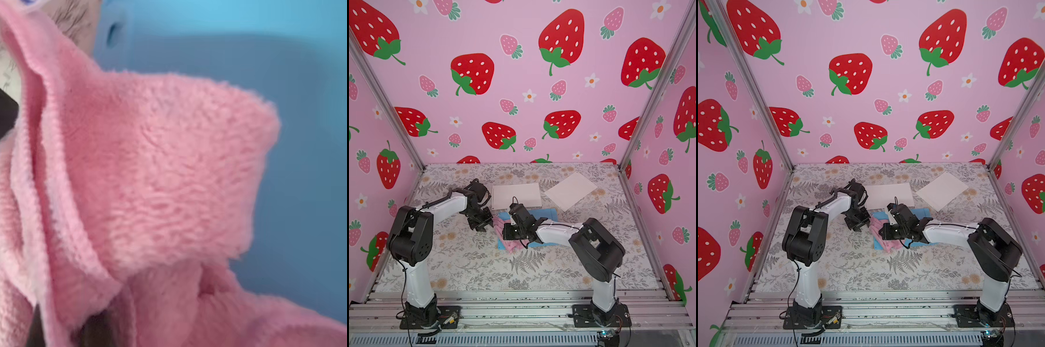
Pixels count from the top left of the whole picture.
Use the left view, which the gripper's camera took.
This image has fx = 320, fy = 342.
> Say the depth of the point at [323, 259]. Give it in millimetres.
117 mm
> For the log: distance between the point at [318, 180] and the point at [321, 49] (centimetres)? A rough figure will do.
4 cm
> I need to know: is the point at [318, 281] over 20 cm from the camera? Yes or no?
No
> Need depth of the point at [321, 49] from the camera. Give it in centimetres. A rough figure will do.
11 cm
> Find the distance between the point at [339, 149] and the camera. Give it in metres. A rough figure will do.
0.12 m
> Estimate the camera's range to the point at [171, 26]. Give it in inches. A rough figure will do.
5 in
